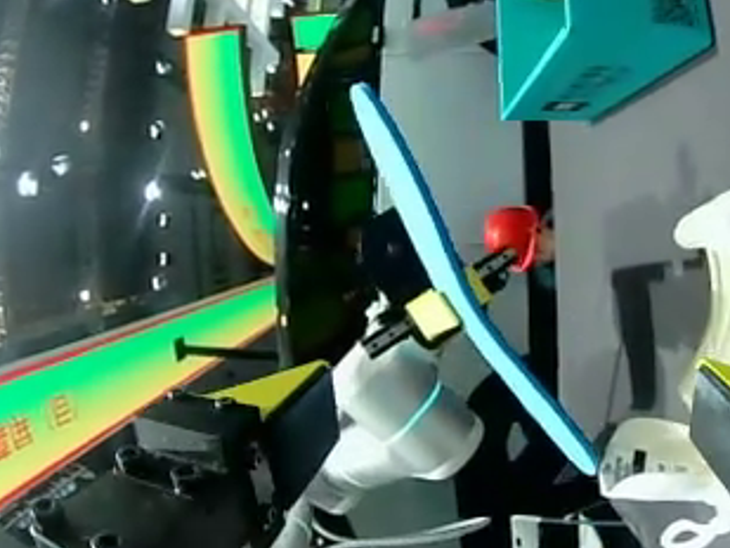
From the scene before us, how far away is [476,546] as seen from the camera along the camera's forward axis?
268.1cm

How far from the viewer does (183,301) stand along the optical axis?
6.900 m

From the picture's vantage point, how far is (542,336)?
2.636 meters

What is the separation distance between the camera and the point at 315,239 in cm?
286.4

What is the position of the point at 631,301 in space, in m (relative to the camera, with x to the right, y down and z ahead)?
(0.340, 0.044, 0.581)

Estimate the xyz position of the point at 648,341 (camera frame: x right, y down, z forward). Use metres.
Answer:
(0.333, 0.092, 0.532)

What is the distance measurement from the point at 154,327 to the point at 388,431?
654.4 cm

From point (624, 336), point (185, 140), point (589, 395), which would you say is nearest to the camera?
point (624, 336)

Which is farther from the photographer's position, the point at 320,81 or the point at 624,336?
the point at 320,81

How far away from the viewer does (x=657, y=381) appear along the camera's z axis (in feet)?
1.674

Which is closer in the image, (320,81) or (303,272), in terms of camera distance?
(320,81)

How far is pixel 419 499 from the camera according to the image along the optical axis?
277.3 centimetres

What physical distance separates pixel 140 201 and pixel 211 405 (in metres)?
7.044

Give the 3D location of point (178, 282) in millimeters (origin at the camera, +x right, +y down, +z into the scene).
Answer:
(-2692, 195, 6840)

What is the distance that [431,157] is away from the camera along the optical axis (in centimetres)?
258.8

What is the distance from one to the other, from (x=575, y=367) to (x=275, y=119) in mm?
6249

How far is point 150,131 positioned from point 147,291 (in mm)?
2136

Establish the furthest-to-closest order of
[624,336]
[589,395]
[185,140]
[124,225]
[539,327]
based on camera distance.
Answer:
[185,140]
[124,225]
[539,327]
[589,395]
[624,336]

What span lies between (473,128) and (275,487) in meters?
2.667

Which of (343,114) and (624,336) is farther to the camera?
(343,114)

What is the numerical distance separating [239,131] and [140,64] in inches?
70.40

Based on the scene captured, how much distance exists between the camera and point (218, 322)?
697.3 cm

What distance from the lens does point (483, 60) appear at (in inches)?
99.12
